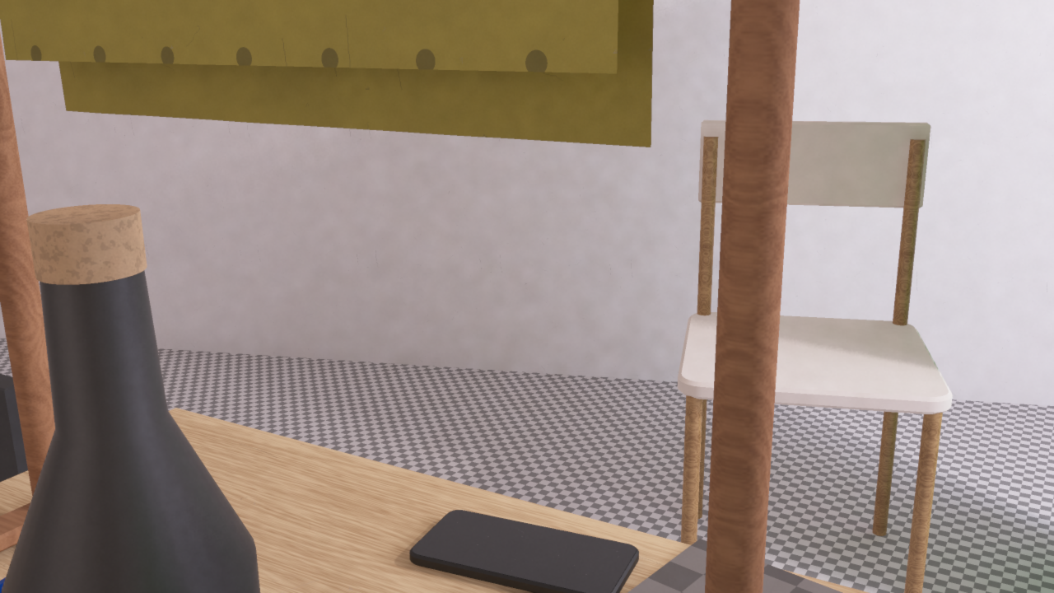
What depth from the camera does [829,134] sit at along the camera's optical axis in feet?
6.099

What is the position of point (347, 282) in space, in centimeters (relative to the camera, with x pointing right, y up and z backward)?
(-55.9, 4.2, -304.6)

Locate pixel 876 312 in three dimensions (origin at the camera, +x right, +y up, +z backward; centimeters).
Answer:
(97.3, -4.5, -273.2)

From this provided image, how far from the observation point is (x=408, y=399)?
280.3cm

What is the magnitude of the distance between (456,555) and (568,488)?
163.6 centimetres

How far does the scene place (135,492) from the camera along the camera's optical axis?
0.286m

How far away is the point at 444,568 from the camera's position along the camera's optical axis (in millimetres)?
648

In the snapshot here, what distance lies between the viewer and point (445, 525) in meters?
0.694

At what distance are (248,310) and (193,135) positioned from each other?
1.867ft

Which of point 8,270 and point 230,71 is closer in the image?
point 230,71

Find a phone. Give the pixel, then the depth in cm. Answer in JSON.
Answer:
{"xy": [524, 555], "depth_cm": 65.4}

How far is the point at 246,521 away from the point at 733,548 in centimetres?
42.2

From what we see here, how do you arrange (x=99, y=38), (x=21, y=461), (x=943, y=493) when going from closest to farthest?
1. (x=99, y=38)
2. (x=21, y=461)
3. (x=943, y=493)

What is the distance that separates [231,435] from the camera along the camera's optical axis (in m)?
0.868

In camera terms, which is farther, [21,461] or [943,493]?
[943,493]

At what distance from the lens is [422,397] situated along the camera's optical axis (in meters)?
2.813

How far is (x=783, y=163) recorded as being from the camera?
377 mm

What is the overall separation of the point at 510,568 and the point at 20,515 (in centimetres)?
35.7
